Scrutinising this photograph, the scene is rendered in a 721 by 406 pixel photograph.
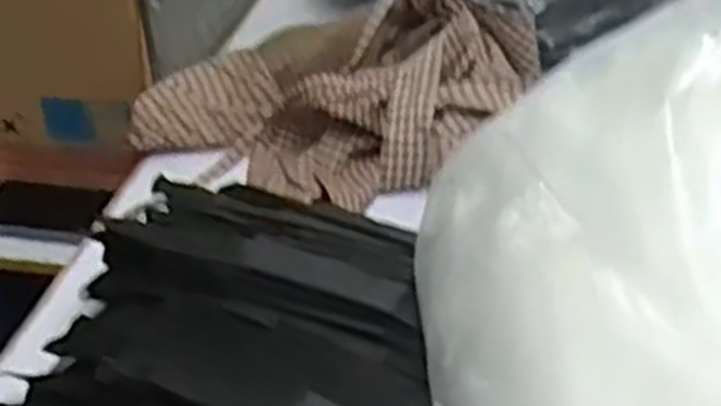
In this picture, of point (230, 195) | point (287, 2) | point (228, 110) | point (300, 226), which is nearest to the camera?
point (300, 226)

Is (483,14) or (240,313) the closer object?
(240,313)

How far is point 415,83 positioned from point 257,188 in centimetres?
15.1

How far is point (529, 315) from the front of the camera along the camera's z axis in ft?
1.433

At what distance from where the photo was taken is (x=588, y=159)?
1.458ft

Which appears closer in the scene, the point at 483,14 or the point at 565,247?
the point at 565,247

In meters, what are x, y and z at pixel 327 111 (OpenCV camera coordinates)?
(-0.026, -0.072, 0.776)

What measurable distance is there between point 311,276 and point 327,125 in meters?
0.242

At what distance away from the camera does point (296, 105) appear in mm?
792

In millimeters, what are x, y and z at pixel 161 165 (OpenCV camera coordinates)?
(-162, -30, 797)

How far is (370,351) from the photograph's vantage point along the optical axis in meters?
0.561

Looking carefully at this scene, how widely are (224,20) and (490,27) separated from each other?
0.304m

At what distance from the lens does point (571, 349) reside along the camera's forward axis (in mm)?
416

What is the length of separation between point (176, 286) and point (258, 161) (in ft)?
0.726

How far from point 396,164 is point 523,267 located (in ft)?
1.050

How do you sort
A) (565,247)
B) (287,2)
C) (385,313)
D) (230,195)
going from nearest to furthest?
(565,247) → (385,313) → (230,195) → (287,2)

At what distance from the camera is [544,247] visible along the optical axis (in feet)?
1.453

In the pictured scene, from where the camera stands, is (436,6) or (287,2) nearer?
(436,6)

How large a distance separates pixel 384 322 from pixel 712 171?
227 mm

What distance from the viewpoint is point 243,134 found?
2.683ft

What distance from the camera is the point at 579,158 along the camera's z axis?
0.448 metres

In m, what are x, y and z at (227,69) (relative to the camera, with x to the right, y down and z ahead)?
(-0.115, -0.115, 0.850)

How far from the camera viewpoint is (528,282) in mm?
443
